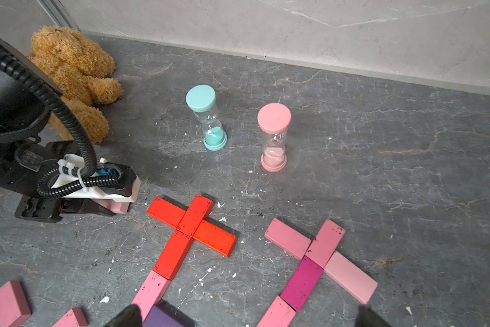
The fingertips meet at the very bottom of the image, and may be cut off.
You're looking through the wrist camera. How would you move to aim straight at the pink hourglass timer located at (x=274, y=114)?
right by 0.03 metres, up by 0.05 metres

Which way must you shift to be aligned with the red block located at (x=169, y=262): left or right?
left

How far ahead of the fingertips, along the gripper's axis, is the red block located at (x=169, y=262)?
0.17 metres

